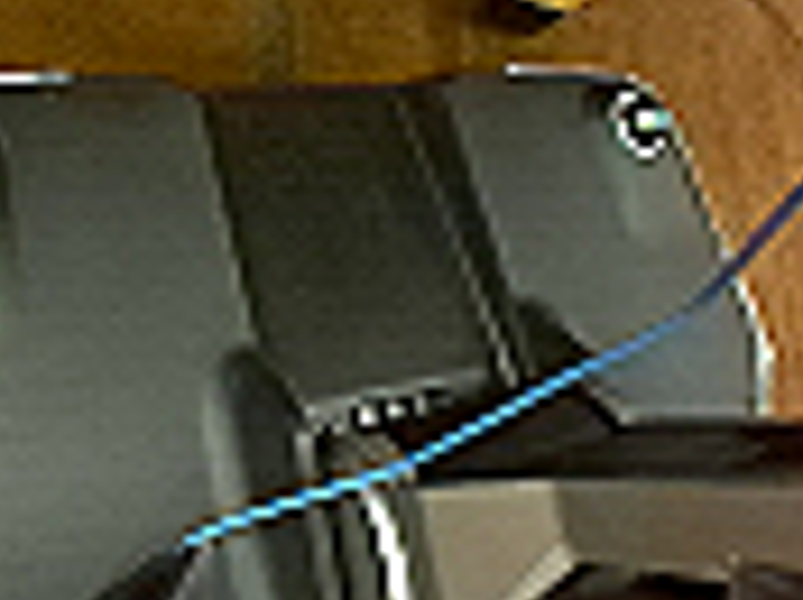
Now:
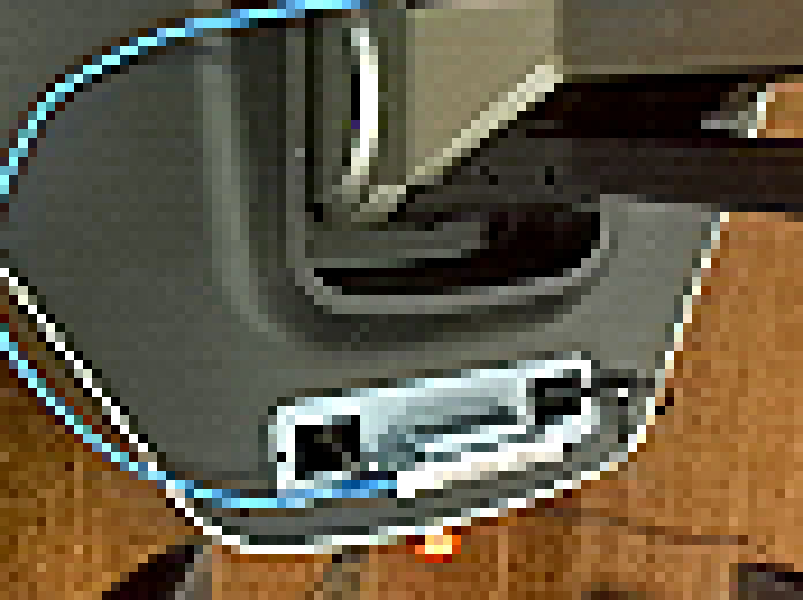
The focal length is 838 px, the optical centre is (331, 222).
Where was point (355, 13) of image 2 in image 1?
[367, 493]
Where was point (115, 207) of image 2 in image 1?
out of view
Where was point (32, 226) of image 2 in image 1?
out of view
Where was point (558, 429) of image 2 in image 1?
out of view
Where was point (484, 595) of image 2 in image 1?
out of view
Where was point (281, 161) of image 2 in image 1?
out of view
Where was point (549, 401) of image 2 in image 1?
out of view
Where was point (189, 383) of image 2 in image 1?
out of view
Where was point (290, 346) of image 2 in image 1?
out of view
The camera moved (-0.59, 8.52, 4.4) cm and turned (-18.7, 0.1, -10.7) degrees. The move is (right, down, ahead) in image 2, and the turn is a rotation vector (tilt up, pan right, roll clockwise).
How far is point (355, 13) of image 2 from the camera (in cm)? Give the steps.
Match in image 1: (367, 493)
Lens distortion: small
With the camera's turn undone = (367, 493) rotated by (18.7, -0.1, 10.7) degrees = (340, 214)
Shift in y = 214 - 13 = 201 px
Pixels from centre = 214 - 222 = -8 px
Depth = (focal length * move down - pixels from centre * move ahead) / shift = (838 * 8.52 - (-8) * 4.4) / 201 = (7139.76 - (-35.2)) / 201 = 7174.96 / 201 = 35.7 cm
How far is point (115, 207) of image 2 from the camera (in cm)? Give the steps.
Match in image 1: out of view, so can't triangulate
Depth ~ 39.4 cm
